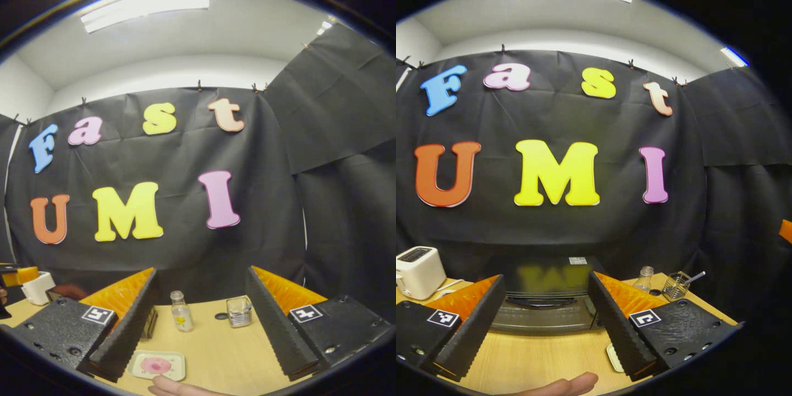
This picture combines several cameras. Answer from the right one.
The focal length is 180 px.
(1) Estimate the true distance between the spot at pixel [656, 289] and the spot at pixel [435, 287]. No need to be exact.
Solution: 30 inches
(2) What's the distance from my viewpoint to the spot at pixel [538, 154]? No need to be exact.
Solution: 24 inches
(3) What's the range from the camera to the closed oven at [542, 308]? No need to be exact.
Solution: 9 inches
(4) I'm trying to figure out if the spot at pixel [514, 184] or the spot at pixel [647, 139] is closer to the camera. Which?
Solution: the spot at pixel [514, 184]
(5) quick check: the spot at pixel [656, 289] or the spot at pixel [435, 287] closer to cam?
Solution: the spot at pixel [435, 287]
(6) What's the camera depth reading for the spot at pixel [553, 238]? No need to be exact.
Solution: 24 inches
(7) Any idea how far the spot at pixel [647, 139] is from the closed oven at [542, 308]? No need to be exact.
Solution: 31 inches
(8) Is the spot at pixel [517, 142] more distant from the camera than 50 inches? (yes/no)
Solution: no
